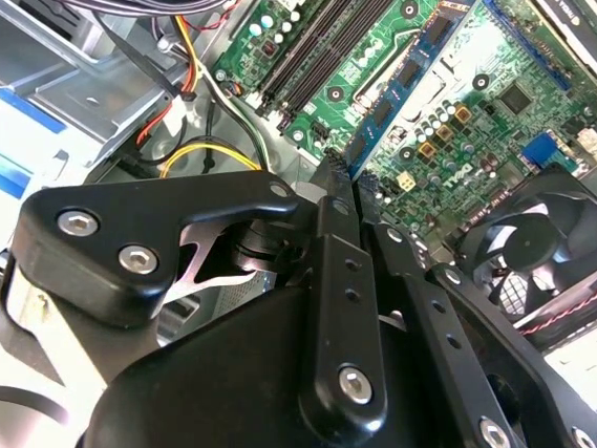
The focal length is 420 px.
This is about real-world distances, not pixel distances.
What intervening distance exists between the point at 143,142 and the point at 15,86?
0.126 metres

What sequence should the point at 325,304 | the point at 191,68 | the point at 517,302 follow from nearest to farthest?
the point at 325,304 < the point at 517,302 < the point at 191,68

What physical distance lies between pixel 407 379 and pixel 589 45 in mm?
226

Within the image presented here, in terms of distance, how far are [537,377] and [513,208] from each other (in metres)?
0.228

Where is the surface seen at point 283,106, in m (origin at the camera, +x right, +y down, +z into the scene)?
(-0.011, -0.087, 0.305)

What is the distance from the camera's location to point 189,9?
0.222 m

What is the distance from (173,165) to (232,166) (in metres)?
0.050

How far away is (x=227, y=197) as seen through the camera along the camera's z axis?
0.335ft

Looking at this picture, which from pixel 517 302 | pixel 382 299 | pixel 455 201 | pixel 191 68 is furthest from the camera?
pixel 455 201

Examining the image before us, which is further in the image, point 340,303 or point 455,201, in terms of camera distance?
point 455,201

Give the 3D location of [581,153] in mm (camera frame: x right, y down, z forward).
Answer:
(203, -50, 288)

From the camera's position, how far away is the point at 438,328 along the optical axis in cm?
8.3

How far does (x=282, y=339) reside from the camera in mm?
76

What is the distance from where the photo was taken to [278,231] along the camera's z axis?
0.371 feet

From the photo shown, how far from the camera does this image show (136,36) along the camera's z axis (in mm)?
269

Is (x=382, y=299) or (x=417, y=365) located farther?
(x=382, y=299)

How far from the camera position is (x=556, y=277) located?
233 mm

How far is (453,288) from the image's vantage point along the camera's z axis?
110 mm

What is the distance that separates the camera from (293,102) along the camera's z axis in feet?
1.005

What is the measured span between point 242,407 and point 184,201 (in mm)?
48

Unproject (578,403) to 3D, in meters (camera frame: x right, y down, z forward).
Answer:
(0.057, 0.037, 0.083)

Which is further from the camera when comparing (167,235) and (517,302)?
(517,302)

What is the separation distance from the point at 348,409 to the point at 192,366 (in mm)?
24
